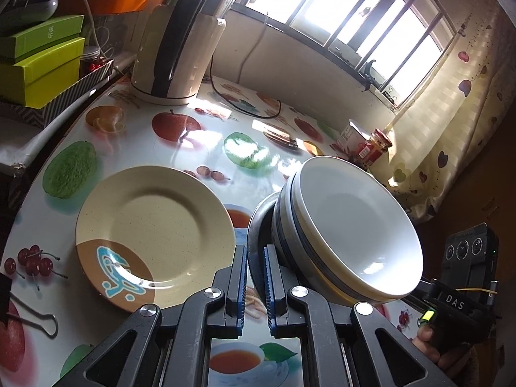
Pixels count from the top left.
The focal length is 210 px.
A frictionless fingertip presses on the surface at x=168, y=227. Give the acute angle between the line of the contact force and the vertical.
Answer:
approximately 2°
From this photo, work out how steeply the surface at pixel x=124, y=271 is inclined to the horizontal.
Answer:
approximately 19°
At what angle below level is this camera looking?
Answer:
approximately 41°
